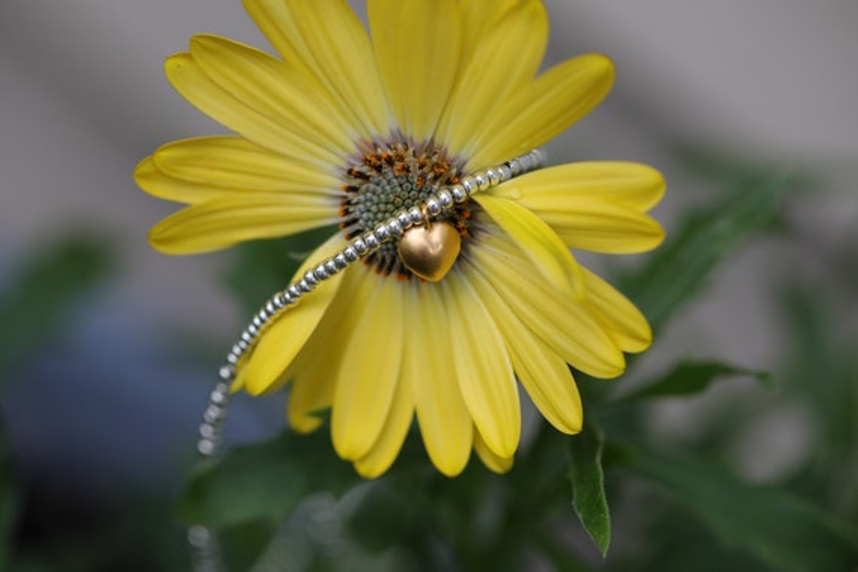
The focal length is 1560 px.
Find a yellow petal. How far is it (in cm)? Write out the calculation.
Pixel: (369, 366)
Endpoints: (351, 459), (386, 276)
Apparent span = sqrt((386 - 351)^2 + (459 - 276)^2) = 186 px
Physical span: about 2.1 cm
Distance = focal length * physical span / apparent span = 1560 * 2.1 / 186 = 17.6 cm
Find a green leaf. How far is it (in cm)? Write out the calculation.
Pixel: (264, 480)
Endpoints: (178, 506), (339, 459)
Apparent span = sqrt((339 - 178)^2 + (506 - 459)^2) = 168 px
Physical span: about 2.1 cm
Distance = focal length * physical span / apparent span = 1560 * 2.1 / 168 = 19.5 cm
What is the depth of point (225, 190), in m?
0.172
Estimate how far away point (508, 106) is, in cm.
16.3
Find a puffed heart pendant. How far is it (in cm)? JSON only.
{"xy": [429, 250], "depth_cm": 16.9}
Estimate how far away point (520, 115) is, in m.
0.164
